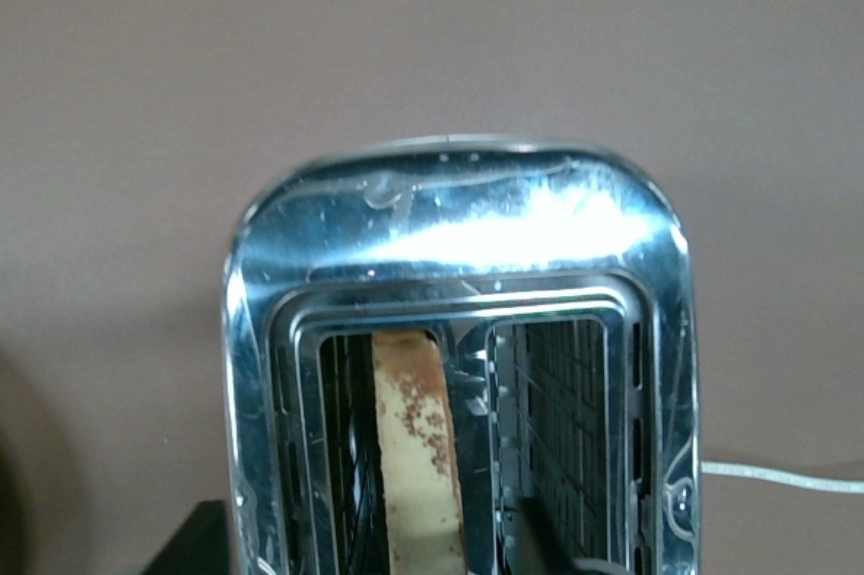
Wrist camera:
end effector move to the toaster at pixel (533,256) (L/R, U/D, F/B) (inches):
1.9 to the right, then 2.9 up, then 0.6 forward
